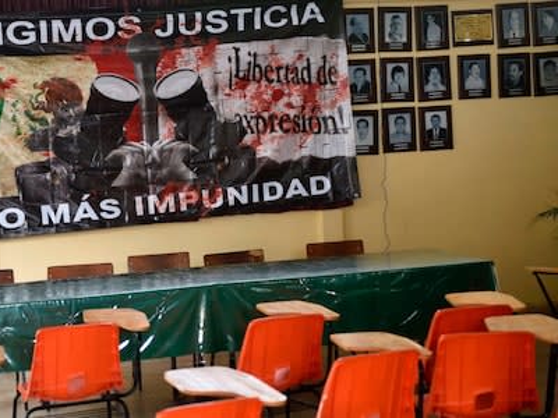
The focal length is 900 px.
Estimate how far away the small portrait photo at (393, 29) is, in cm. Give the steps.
Endpoints: (395, 7), (395, 51)
True span ≈ 38.2 cm
Span in the image = 51 - 7 = 44 px
Distance = focal length * true span / span in the image = 900 * 38.2 / 44 = 781.4 cm
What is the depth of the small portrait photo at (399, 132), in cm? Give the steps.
Endpoints: (399, 107), (399, 152)
True span ≈ 38.5 cm
Span in the image = 152 - 107 = 45 px
Distance = focal length * true span / span in the image = 900 * 38.5 / 45 = 770.0 cm
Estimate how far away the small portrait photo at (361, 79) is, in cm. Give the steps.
Endpoints: (361, 59), (364, 104)
True span ≈ 38.1 cm
Span in the image = sqrt((364 - 361)^2 + (104 - 59)^2) = 45 px
Distance = focal length * true span / span in the image = 900 * 38.1 / 45 = 762.0 cm
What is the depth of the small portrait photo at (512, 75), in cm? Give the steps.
Endpoints: (514, 53), (514, 97)
True span ≈ 38.8 cm
Span in the image = 97 - 53 = 44 px
Distance = focal length * true span / span in the image = 900 * 38.8 / 44 = 793.6 cm
